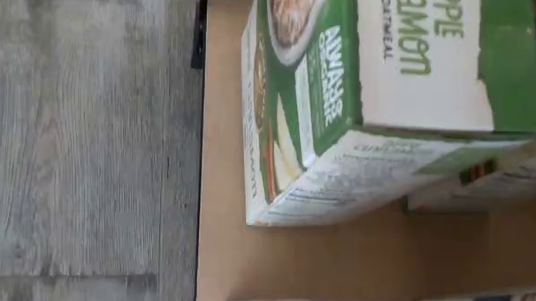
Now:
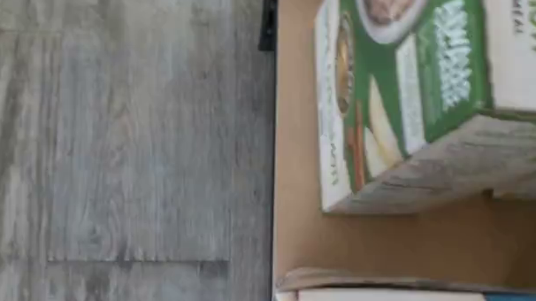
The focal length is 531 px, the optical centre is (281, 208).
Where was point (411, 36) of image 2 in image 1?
[305, 58]
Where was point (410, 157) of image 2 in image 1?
[307, 169]
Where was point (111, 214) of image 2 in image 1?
[36, 228]
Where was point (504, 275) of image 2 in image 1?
[418, 286]
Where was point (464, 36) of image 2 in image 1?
[339, 59]
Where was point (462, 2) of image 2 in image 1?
[338, 28]
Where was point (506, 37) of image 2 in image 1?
[376, 61]
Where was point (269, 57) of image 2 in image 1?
[201, 74]
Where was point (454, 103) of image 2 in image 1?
[332, 119]
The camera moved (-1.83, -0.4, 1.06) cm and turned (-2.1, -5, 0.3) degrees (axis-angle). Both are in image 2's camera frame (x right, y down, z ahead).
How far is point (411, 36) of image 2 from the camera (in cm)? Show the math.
In image 1: (305, 58)
Lens distortion: small
Without the rotation = (305, 58) rotated by (2.1, 5, -0.3) degrees = (351, 35)
Parallax in x = 351 − 411 = -60 px
Pixels from centre = 351 − 281 = 70 px
Depth = (focal length × move right − pixels from centre × move ahead) ÷ parallax = (531 × (-1.83) − 70 × 1.06) ÷ (-60) = (-971.73 − 74.2) ÷ (-60) = -1045.93 ÷ (-60) = 17.4 cm
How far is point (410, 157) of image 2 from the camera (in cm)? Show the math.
In image 1: (307, 169)
Lens distortion: small
Without the rotation = (307, 169) rotated by (2.1, 5, -0.3) degrees = (354, 149)
Parallax in x = 354 − 410 = -56 px
Pixels from centre = 354 − 281 = 73 px
Depth = (focal length × move right − pixels from centre × move ahead) ÷ parallax = (531 × (-1.83) − 73 × 1.06) ÷ (-56) = (-971.73 − 77.38) ÷ (-56) = -1049.11 ÷ (-56) = 18.7 cm
